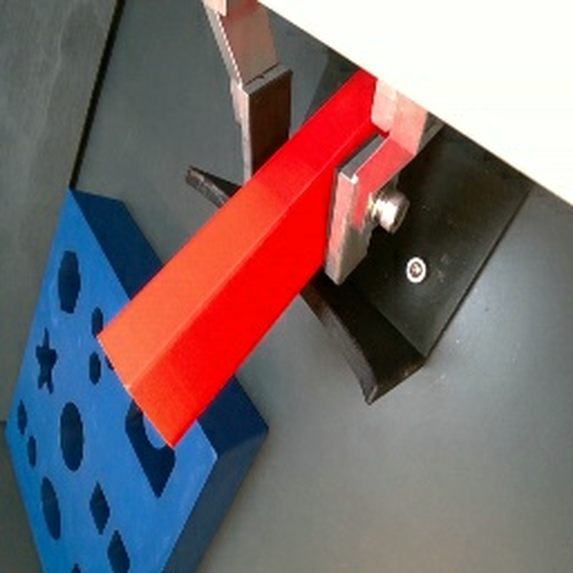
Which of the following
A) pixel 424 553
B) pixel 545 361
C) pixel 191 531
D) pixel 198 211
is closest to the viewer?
pixel 545 361

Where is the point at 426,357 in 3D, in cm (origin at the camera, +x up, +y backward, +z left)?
(-2.5, -17.3, -7.3)

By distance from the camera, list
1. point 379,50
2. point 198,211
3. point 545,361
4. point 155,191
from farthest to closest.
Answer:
point 155,191, point 198,211, point 545,361, point 379,50

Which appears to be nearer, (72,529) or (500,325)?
(500,325)

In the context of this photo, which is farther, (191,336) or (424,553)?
(424,553)

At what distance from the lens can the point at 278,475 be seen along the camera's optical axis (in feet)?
0.76

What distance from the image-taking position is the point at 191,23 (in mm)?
287

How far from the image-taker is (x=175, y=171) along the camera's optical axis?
295 millimetres

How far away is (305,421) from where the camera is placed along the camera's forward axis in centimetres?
21.9

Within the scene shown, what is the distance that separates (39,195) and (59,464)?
225 mm

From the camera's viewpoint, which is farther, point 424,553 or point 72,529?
point 72,529

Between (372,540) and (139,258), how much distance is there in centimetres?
22.9

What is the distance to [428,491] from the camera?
0.582ft

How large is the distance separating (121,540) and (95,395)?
8.5 cm

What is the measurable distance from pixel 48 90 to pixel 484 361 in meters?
0.42

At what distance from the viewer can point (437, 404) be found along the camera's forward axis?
176mm

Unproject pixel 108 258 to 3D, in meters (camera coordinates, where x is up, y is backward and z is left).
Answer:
(0.017, -0.264, 0.129)

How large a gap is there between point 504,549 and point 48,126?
459 millimetres

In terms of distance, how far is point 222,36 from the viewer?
0.13 meters

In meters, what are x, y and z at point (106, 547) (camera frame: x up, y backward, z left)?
(-0.144, -0.257, 0.129)

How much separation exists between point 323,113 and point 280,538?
19.7cm

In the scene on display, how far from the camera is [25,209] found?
1.282ft

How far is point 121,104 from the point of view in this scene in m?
0.34
